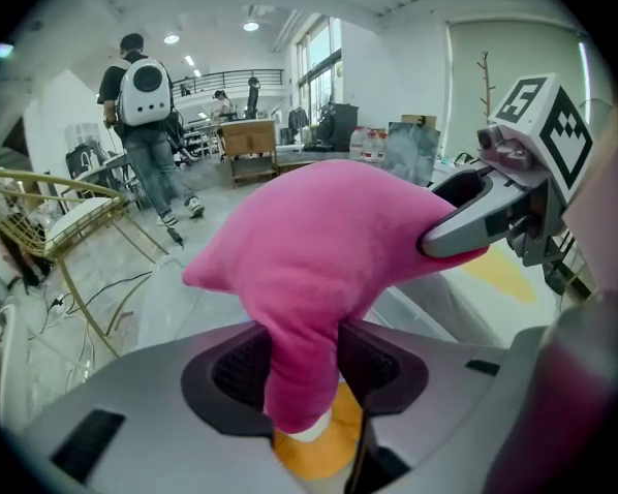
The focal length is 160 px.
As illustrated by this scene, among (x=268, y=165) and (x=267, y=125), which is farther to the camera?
(x=268, y=165)

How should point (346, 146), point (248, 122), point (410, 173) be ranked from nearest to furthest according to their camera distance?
point (248, 122) → point (410, 173) → point (346, 146)

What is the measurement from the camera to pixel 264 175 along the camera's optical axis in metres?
2.04

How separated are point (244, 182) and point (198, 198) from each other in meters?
0.68

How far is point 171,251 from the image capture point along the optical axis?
0.85 meters

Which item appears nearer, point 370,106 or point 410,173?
point 410,173

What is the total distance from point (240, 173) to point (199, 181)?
0.61 meters

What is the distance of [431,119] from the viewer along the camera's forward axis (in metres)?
1.52

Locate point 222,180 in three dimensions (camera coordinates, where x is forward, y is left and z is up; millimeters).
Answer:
(2011, 1261, 972)

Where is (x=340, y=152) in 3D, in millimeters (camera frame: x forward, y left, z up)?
(2588, -586, 1732)

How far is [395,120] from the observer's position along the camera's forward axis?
2095mm

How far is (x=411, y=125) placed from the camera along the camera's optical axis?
144.2cm

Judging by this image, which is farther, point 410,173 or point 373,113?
point 373,113

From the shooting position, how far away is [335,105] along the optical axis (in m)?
2.26

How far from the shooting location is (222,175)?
1981mm

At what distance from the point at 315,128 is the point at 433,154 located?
2.65 m

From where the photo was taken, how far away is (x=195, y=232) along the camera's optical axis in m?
1.03

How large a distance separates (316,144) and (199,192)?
2.20m

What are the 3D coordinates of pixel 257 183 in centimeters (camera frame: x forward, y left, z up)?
(198.2, 69.4, 86.5)

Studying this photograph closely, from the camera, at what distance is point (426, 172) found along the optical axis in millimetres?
1800

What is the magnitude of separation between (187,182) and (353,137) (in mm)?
2706

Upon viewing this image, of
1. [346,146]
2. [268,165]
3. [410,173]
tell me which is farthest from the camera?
[346,146]

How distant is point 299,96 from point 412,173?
7423 millimetres
